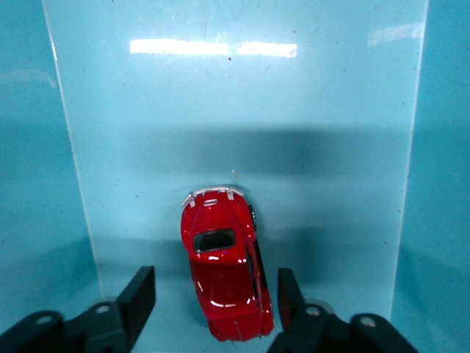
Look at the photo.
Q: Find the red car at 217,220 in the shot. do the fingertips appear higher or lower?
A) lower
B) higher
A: A
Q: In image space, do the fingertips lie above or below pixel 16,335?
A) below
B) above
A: B
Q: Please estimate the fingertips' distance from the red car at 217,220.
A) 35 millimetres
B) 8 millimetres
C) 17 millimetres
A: A
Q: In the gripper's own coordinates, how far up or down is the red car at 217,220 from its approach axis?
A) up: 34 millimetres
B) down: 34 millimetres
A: A
